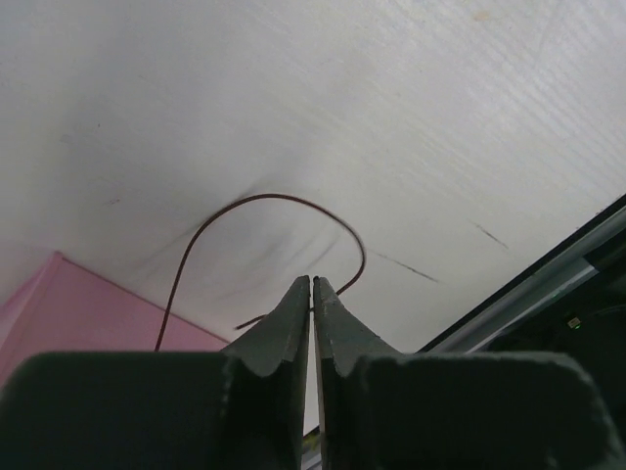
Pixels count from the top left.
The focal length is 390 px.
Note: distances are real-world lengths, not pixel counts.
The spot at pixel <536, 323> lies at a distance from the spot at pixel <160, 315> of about 0.249 m.
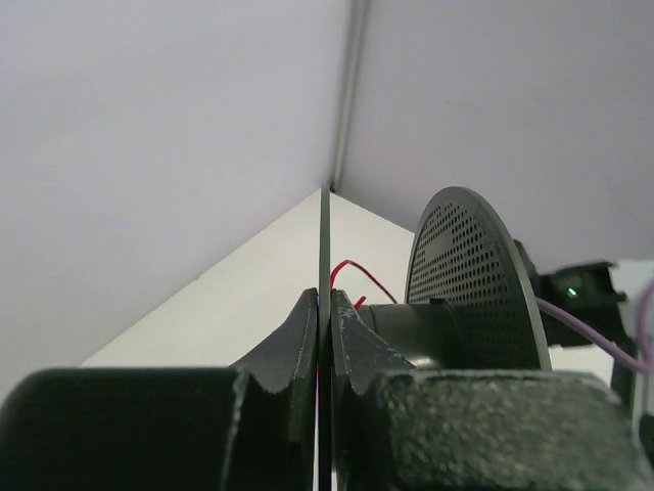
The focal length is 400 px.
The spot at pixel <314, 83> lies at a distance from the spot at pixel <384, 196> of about 0.322 m.
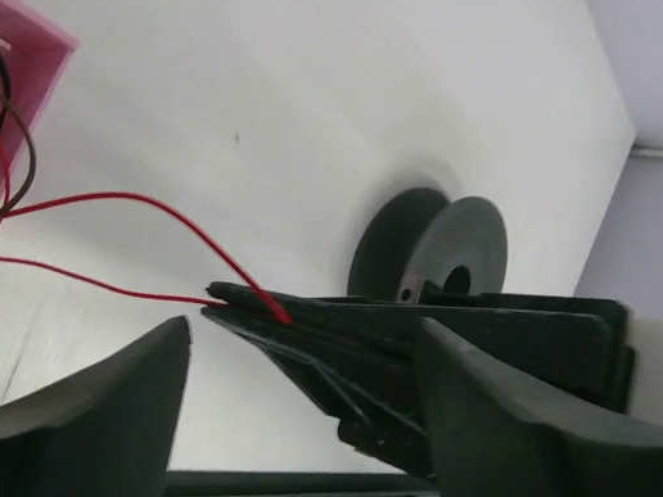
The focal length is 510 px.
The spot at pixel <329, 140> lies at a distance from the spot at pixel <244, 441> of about 0.286 m.
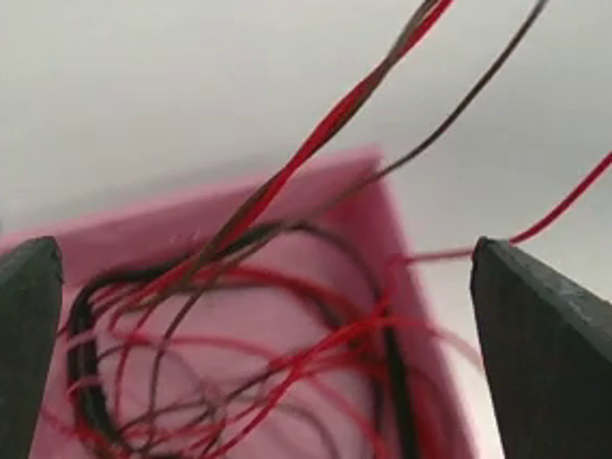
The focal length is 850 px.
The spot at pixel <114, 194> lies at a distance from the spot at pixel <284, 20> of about 0.115 m.
